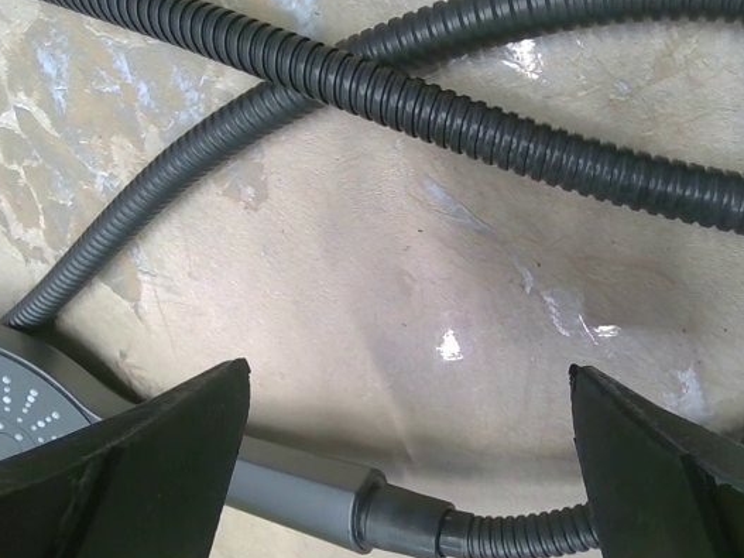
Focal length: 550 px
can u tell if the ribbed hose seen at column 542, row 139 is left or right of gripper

Right

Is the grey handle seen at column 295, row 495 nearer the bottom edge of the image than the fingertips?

Yes

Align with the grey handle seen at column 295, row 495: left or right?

Left

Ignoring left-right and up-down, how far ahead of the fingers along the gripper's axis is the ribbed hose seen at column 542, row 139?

29 millimetres

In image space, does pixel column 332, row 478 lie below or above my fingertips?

Below

